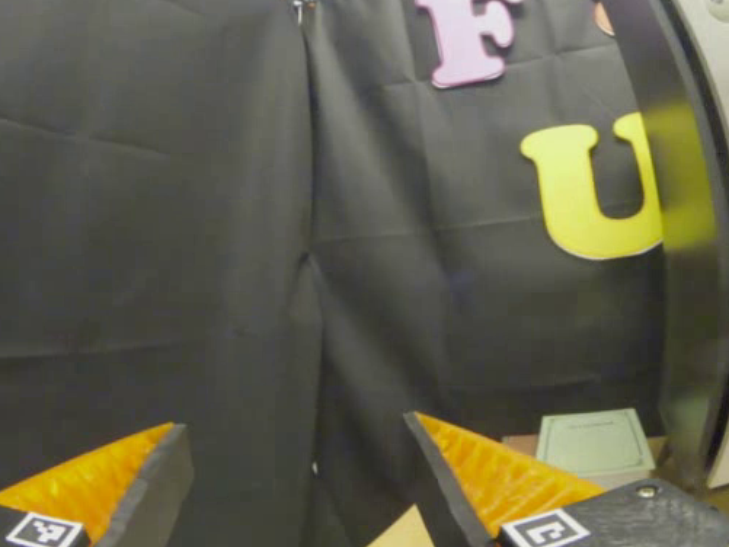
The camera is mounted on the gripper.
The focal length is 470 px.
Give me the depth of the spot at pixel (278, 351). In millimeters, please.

Approx. 1058 mm.

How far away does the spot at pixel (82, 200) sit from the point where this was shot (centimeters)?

Approx. 63.4 cm.

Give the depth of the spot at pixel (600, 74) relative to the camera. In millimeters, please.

Approx. 888 mm.

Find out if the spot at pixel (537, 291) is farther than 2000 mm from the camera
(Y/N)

N.

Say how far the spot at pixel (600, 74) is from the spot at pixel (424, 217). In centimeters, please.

Approx. 57.7 cm.

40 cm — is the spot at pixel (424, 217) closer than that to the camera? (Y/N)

N.

